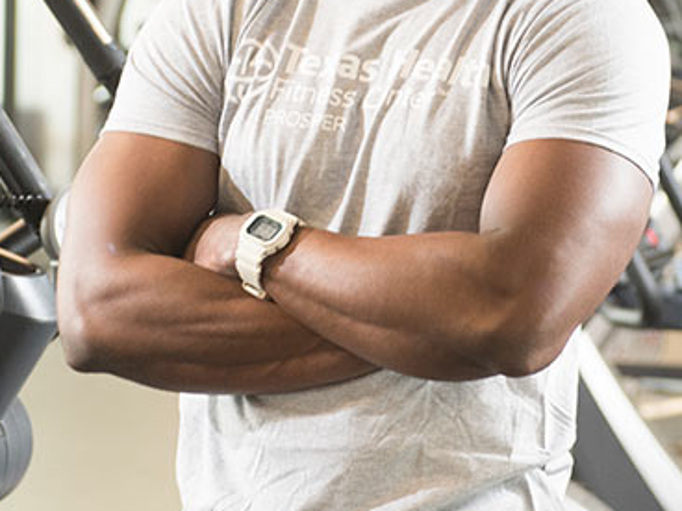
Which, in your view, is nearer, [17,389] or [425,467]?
[425,467]

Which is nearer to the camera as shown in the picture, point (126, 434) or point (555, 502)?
point (555, 502)

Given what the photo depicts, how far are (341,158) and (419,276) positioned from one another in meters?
0.13

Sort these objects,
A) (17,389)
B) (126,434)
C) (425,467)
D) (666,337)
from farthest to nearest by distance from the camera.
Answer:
(666,337), (126,434), (17,389), (425,467)

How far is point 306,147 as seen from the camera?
4.90 feet

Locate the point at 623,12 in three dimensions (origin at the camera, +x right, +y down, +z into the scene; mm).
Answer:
(222, -191, 1499)

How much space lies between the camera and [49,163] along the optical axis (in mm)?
9809

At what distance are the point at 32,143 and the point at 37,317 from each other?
311 inches

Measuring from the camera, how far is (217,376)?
1487mm

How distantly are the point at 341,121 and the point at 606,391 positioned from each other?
90.7 inches

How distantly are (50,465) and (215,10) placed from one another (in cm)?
370

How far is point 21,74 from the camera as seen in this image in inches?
384

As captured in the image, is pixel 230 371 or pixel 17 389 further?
pixel 17 389

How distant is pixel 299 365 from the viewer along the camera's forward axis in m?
1.47

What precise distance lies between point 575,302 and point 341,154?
0.22m

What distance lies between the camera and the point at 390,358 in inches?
56.4

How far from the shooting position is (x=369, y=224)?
1.48m

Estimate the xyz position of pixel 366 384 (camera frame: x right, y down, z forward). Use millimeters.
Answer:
(19, 98, 1476)

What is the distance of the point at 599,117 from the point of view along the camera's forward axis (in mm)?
1445

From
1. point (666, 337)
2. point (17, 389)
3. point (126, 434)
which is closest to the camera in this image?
point (17, 389)

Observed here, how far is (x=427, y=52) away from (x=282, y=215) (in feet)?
0.55

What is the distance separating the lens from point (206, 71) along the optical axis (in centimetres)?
157

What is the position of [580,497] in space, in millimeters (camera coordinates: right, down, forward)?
(391, 393, 3145)
